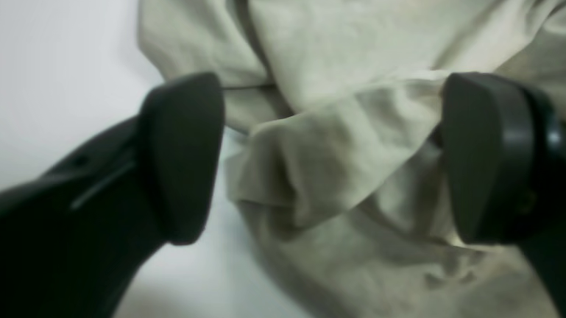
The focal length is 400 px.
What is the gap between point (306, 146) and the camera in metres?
0.173

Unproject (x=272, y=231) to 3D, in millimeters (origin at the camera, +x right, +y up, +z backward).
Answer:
(-4, -36, -211)

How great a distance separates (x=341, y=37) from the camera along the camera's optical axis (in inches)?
8.34

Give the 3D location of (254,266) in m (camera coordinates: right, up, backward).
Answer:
(-0.013, -0.054, -0.213)

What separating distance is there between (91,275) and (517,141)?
0.266ft

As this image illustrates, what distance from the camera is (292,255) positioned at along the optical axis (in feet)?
0.676

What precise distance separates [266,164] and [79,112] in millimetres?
140

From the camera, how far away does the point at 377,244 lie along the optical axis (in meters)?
0.201

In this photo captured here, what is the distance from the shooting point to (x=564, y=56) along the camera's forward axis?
20.0 cm

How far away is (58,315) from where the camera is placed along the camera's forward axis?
0.241 ft

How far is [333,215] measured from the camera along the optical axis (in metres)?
0.187

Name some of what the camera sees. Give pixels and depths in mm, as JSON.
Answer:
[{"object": "T-shirt", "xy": [380, 16], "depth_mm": 216}]

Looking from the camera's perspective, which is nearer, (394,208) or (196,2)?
(394,208)

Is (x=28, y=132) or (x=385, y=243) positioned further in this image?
(x=28, y=132)

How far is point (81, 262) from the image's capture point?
0.076 meters

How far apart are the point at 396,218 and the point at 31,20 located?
0.280 metres

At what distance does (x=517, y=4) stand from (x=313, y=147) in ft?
0.502
